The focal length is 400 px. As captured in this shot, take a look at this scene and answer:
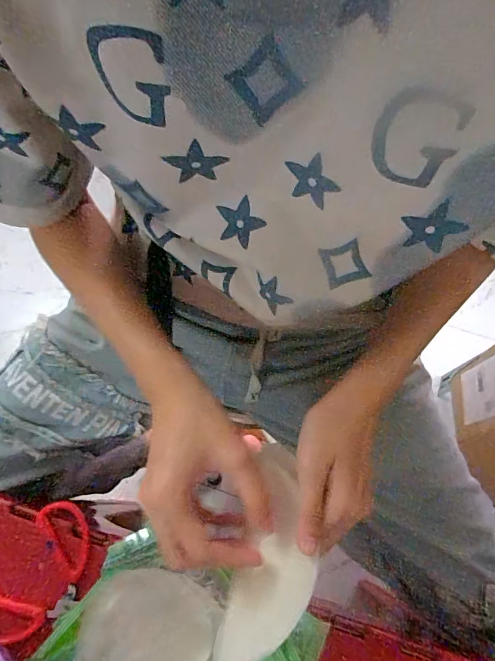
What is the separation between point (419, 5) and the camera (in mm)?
165

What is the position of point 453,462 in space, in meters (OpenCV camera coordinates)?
(0.232, 0.149, 0.437)

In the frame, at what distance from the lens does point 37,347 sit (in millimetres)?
435

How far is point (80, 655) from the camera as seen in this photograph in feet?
1.224

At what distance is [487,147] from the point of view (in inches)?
7.45

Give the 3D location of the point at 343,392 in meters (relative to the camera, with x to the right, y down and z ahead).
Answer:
(0.069, 0.045, 0.283)

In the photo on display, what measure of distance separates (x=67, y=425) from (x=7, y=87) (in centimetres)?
33.5

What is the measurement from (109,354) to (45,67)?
0.284 metres

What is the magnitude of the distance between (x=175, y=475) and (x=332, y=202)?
0.648 feet

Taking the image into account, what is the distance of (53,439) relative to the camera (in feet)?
1.464

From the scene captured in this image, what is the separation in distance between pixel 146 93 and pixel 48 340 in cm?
30.9

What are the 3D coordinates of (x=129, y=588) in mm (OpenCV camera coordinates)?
(-119, 263, 390)

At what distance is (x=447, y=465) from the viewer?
43.5cm

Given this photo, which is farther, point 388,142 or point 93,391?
point 93,391

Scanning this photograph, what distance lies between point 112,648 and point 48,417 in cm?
24.5

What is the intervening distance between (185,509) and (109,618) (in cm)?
24.6

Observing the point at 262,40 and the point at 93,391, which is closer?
the point at 262,40

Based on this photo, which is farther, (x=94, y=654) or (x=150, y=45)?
(x=94, y=654)

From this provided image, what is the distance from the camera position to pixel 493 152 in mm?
190

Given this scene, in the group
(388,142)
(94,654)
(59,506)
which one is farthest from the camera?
(59,506)

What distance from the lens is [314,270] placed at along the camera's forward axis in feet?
0.901

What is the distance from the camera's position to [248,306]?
0.310 metres

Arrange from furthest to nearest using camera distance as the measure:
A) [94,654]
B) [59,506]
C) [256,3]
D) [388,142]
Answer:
[59,506] > [94,654] > [388,142] > [256,3]
